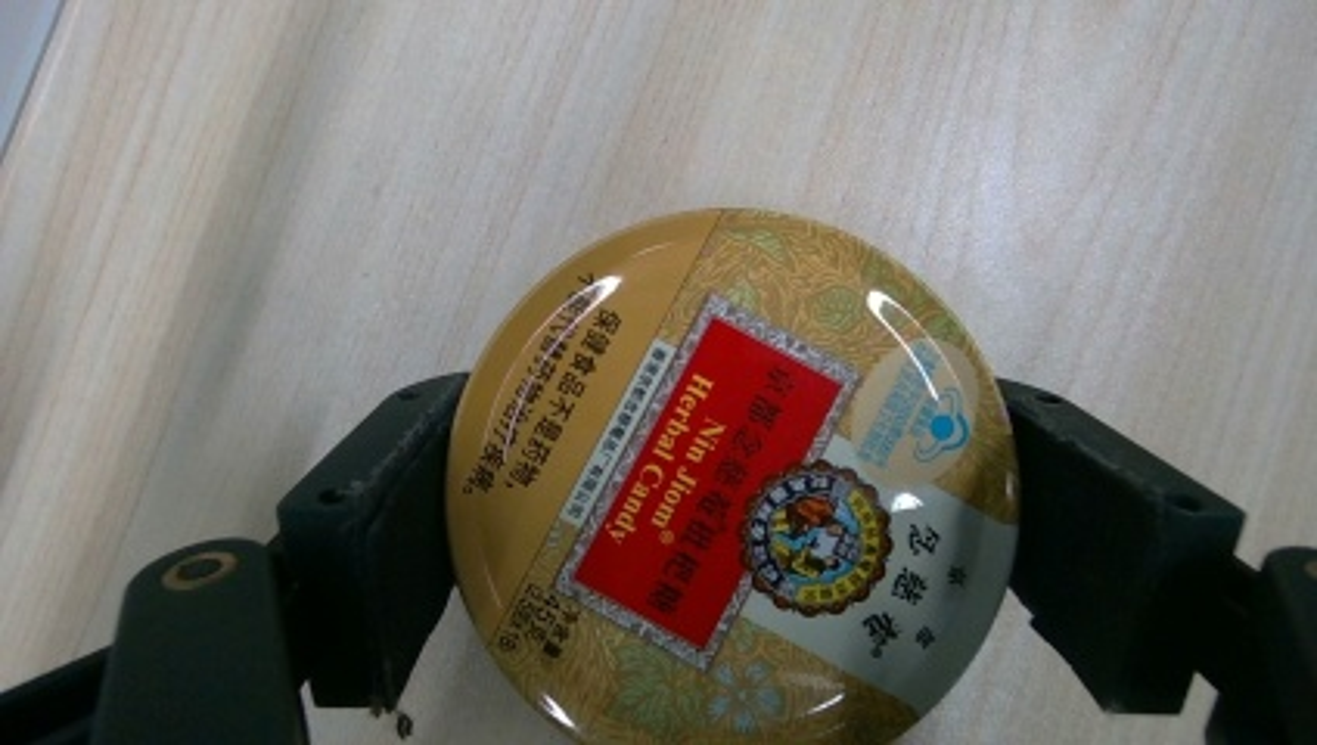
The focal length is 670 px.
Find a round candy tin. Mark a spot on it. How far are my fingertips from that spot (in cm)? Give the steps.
Where the fingertips would meet: at (719, 411), depth ≈ 11.2 cm
Round candy tin: at (734, 507), depth ≈ 7.5 cm
Forward = object depth − fingertip depth = 7.5 − 11.2 = -3.7 cm
Right of the fingertips ≈ -0.2 cm
Down from the fingertips ≈ 0.9 cm
Straight-line distance = √(forward² + right² + down²) = √((-3.7)² + (-0.2)² + 0.9²) = 3.8 cm
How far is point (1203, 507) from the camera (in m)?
0.064
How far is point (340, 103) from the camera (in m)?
0.109
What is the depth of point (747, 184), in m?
0.109
